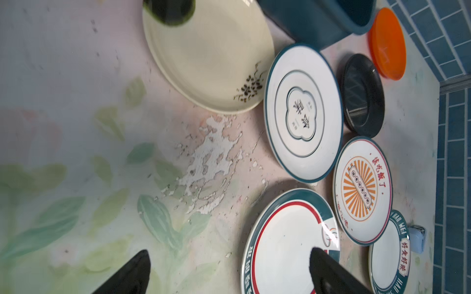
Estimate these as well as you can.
If the image centre were the origin and the x-axis pointed right, would the small cream round plate at (362,175)'s x value be positive or negative?
Options: negative | positive
=> positive
If this photo were rotated 360 degrees, which side would the small cream round plate at (362,175) be on, right or left?
Options: right | left
=> right
